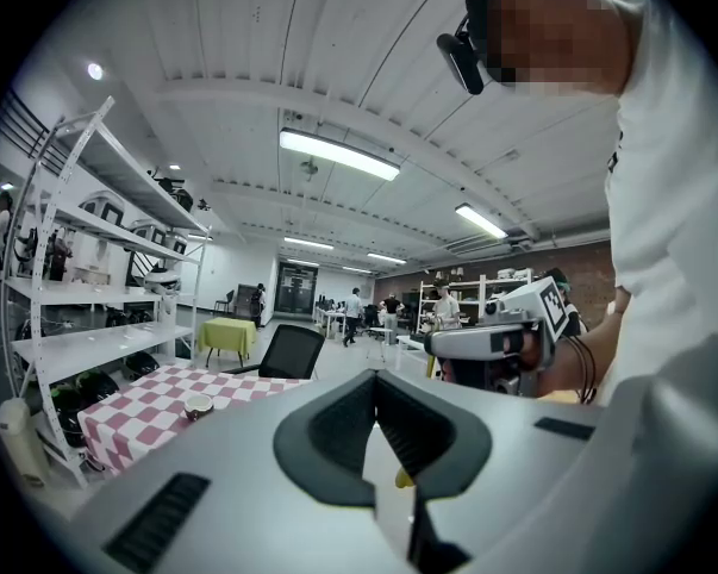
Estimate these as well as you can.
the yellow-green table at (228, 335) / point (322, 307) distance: 2.89 metres
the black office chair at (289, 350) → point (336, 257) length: 3.91 metres
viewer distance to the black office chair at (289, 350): 1.23 metres
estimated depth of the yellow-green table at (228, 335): 2.20 metres
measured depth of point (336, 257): 4.92 metres
